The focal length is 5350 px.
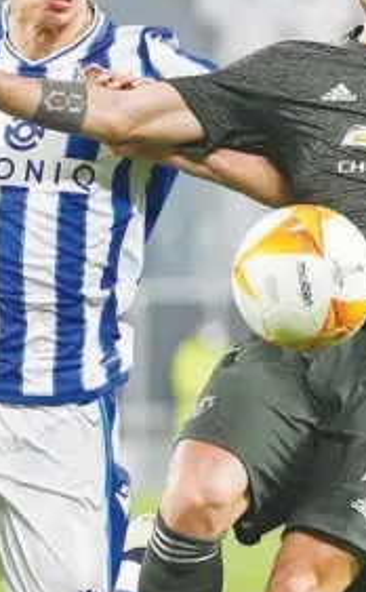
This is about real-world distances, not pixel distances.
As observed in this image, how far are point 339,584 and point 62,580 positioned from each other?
2061 mm

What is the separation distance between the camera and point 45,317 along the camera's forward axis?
13.5 metres

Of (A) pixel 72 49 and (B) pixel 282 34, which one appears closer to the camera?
(A) pixel 72 49

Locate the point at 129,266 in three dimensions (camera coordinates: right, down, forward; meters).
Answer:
(-0.14, -0.08, 13.70)

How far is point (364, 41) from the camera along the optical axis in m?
12.9

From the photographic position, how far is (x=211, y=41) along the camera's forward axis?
74.7 metres

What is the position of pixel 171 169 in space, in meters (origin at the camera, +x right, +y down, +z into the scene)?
(-0.03, -0.32, 13.66)

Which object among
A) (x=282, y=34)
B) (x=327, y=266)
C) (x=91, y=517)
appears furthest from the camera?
(x=282, y=34)

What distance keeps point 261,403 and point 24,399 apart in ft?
5.06

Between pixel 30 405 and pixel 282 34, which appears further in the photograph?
pixel 282 34

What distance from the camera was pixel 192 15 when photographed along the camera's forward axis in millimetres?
75257

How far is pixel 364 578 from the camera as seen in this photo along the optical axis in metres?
12.2

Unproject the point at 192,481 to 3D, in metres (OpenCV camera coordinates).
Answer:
(0.02, 0.42, 12.01)

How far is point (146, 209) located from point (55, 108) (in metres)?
1.55

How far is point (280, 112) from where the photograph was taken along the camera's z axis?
41.6 ft

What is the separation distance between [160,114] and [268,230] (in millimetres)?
447

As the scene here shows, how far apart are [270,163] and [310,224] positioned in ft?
2.31

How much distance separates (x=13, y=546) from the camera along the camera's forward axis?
13.9 meters

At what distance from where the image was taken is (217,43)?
74.3m

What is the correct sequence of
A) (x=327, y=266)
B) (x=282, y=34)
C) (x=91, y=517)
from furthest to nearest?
1. (x=282, y=34)
2. (x=91, y=517)
3. (x=327, y=266)

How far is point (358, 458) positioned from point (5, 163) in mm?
1669

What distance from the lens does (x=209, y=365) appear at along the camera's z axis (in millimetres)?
55998
